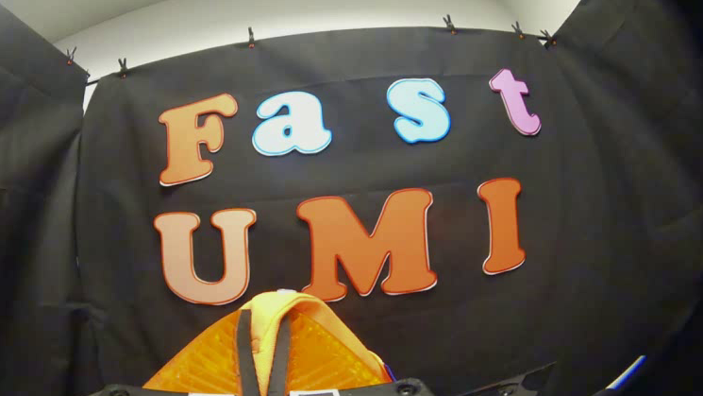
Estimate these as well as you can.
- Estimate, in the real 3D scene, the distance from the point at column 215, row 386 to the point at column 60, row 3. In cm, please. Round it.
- 238 centimetres
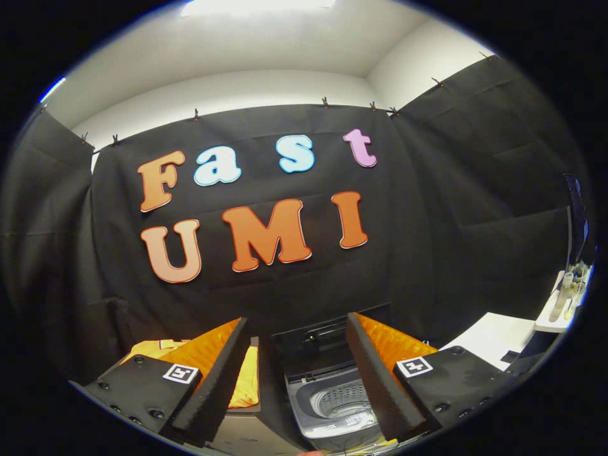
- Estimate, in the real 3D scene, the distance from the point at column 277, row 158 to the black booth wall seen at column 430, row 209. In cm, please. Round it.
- 100 centimetres
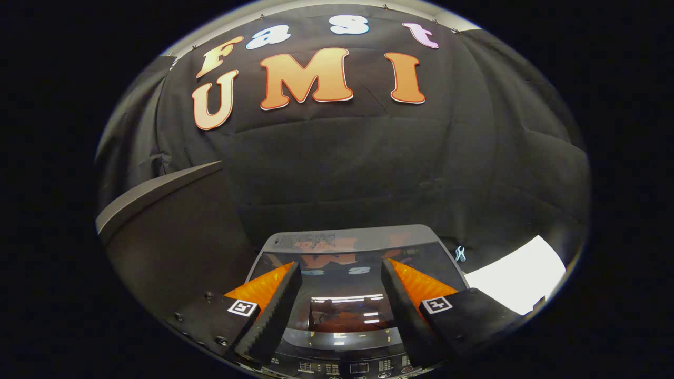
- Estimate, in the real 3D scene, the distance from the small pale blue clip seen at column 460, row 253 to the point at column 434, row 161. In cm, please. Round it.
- 87 centimetres
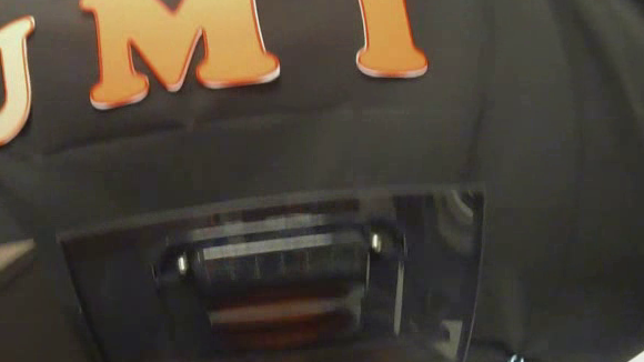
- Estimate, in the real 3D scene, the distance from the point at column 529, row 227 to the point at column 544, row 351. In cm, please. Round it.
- 66 centimetres
